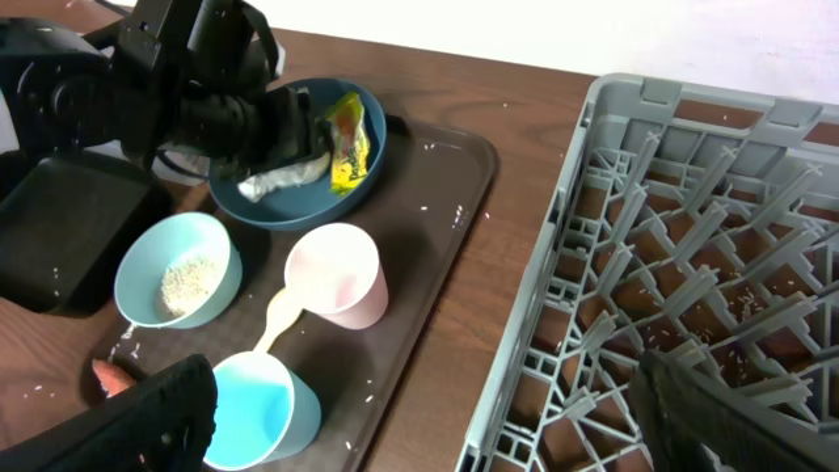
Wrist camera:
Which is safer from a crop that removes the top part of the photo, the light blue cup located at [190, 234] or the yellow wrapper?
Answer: the light blue cup
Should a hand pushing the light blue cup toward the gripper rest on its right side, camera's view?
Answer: no
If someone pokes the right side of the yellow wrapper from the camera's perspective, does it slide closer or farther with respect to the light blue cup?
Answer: closer
